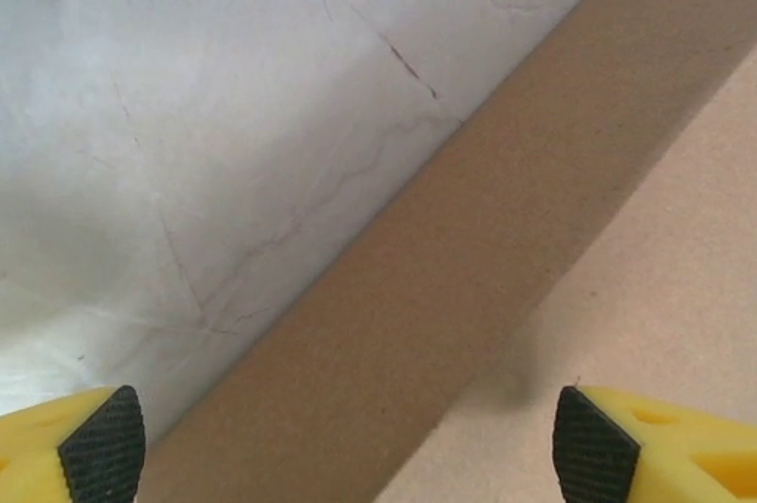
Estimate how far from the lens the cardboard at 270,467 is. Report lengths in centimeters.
The camera is 9.9 cm from the cardboard at 270,467.
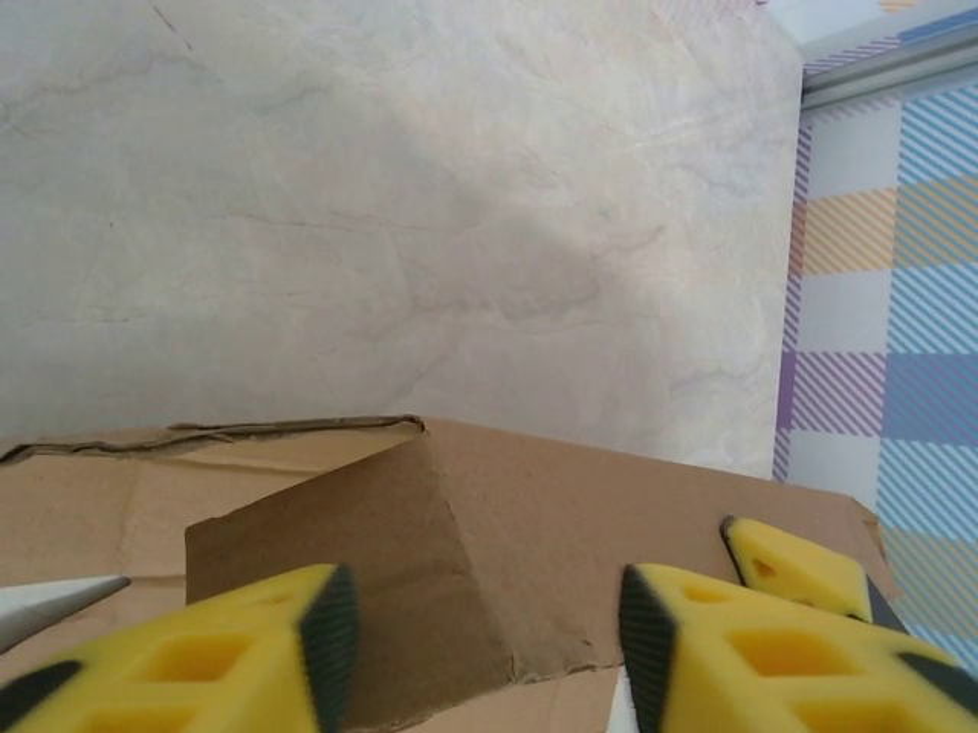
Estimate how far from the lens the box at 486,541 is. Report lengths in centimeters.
The camera is 10.4 cm from the box.
